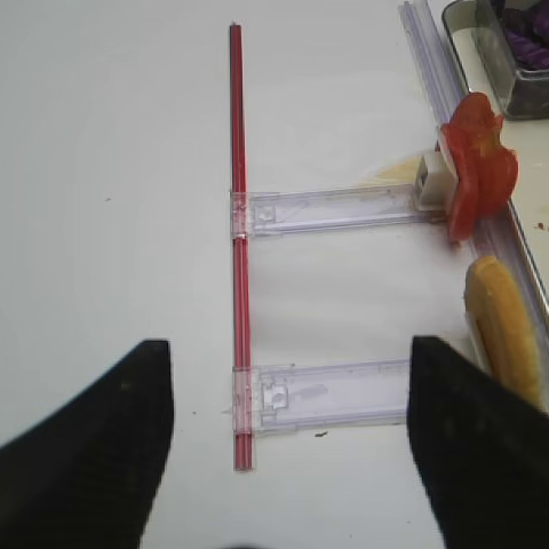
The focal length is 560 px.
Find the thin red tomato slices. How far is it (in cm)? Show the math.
Position in the image: (480, 173)
Edge pixels: (476, 92), (485, 219)
Span in pixels = sqrt((485 - 476)^2 + (219 - 92)^2) = 127 px
True span: about 9.0 cm
Distance from the camera = focal length * true span / span in pixels = 560 * 9.0 / 127 = 39.7 cm
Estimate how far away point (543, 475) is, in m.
0.067
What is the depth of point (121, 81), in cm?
49.7
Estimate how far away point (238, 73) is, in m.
0.495
